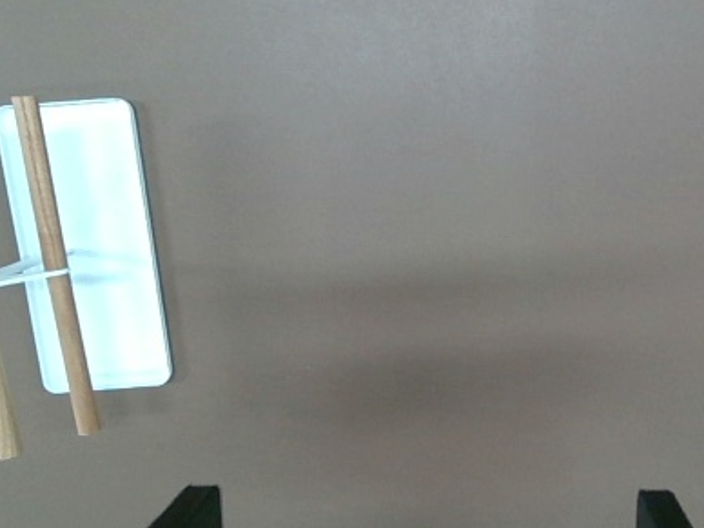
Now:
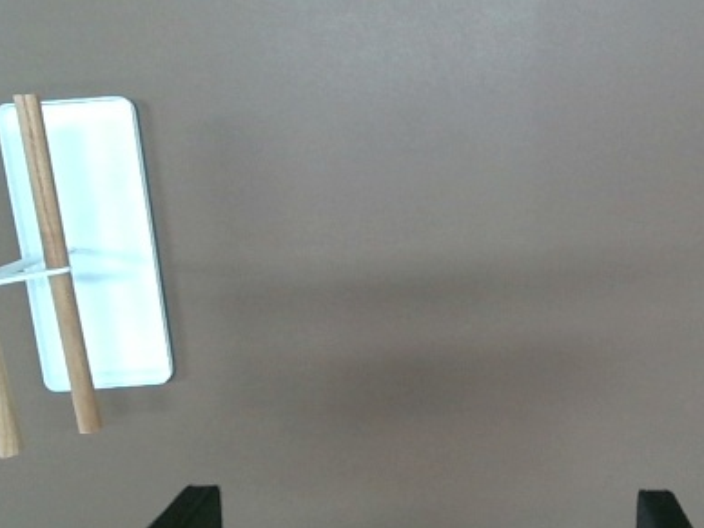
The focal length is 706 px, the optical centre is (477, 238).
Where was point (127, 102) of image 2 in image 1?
[126, 104]
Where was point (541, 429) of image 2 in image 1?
[540, 429]
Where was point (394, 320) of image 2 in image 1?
[393, 321]
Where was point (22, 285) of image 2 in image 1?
[21, 287]
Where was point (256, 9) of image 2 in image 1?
[254, 11]
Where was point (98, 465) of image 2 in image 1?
[97, 466]
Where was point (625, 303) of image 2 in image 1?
[623, 304]
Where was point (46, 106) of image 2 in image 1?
[44, 108]
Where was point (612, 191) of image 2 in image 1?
[610, 191]
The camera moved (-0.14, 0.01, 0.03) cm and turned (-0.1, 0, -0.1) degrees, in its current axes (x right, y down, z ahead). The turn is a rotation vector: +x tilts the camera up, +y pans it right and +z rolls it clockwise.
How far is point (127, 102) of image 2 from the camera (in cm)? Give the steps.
Match in image 1: (126, 104)
Lens distortion: small
Without the rotation = (126, 104) rotated by (0.1, 0, 0.1) degrees = (126, 102)
Disparity in x = 126 − 127 = -1 px, too small to triangulate
Depth by eye ≈ 54.6 cm
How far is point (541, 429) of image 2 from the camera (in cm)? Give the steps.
Match in image 1: (540, 429)
Lens distortion: small
Without the rotation = (540, 429) rotated by (0.1, 0, 0.1) degrees = (540, 428)
Disparity in x = 540 − 541 = -1 px, too small to triangulate
Depth by eye ≈ 62.0 cm
